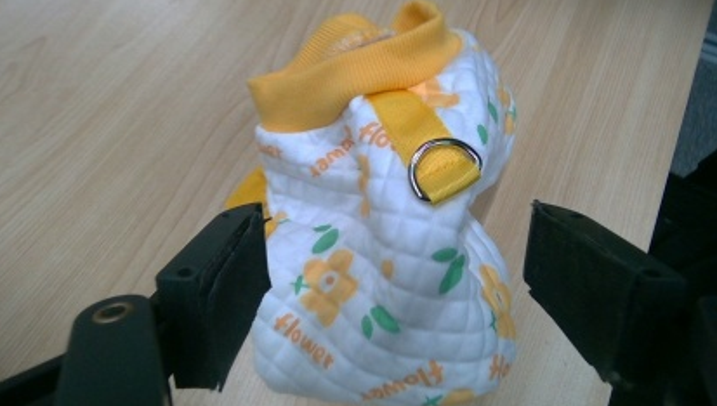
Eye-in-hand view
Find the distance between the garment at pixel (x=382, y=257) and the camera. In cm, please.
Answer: 13.0cm
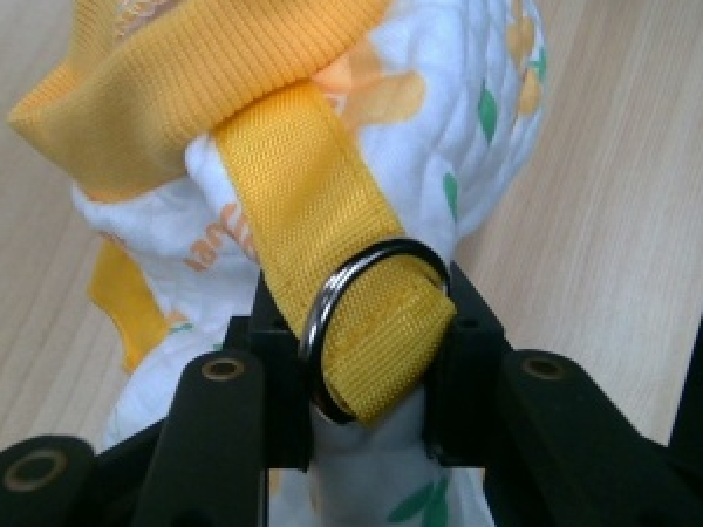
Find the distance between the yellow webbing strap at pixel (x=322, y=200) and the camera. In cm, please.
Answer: 7.8cm
